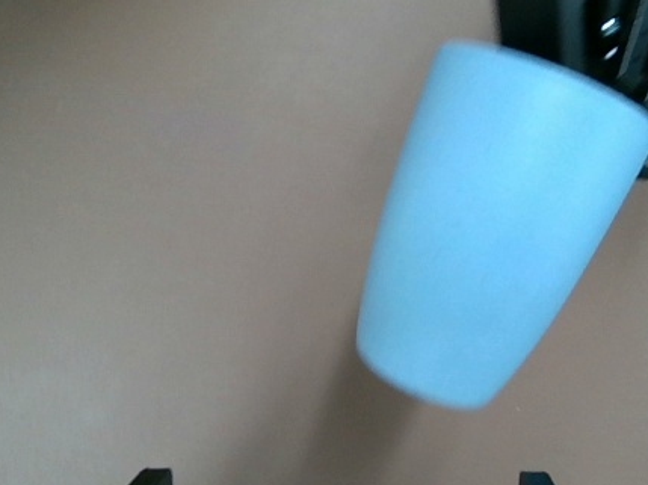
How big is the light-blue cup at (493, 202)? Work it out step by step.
Actual size ~ 13.4 cm
Opposite edges: (401, 388), (561, 66)
Size in the image = sqrt((561 - 401)**2 + (388 - 66)**2) = 360 px
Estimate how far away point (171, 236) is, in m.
0.474
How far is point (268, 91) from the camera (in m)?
0.546
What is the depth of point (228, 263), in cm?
48.4
